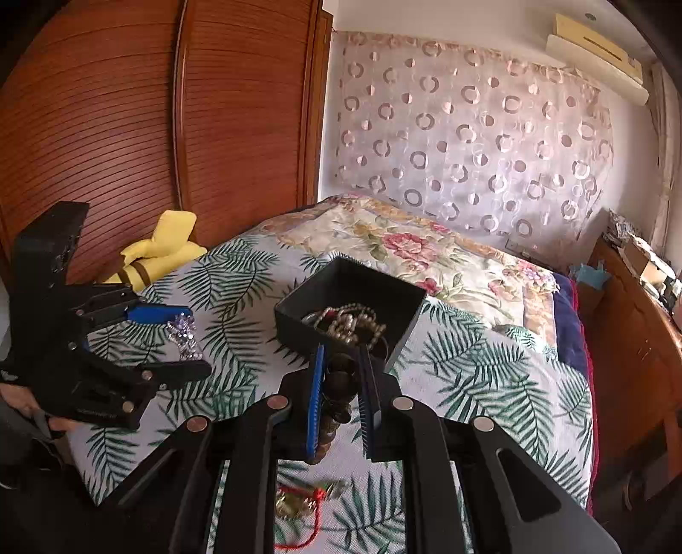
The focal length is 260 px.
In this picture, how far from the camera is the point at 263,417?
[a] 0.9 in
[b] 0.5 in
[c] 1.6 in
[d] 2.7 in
d
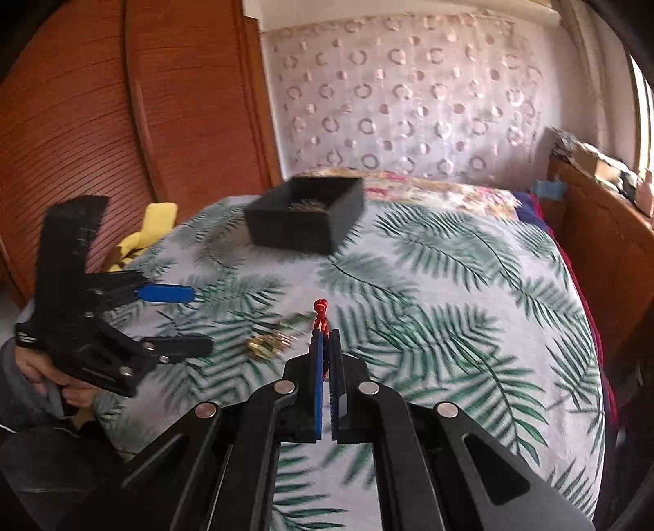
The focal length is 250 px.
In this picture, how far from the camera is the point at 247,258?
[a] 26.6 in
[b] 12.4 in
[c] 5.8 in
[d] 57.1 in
b
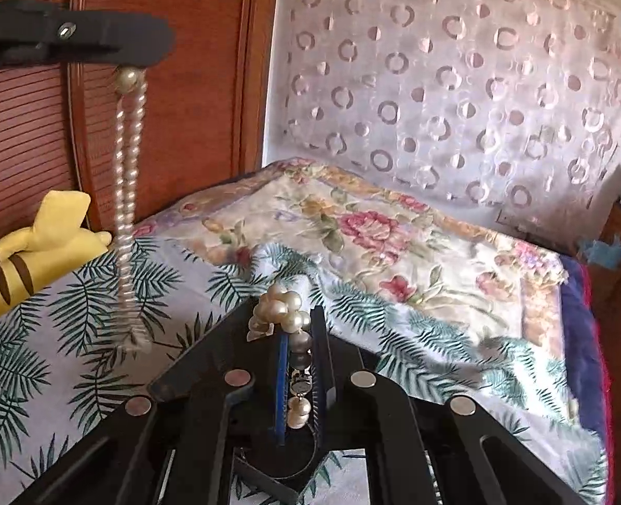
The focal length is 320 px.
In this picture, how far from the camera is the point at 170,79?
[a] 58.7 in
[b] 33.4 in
b
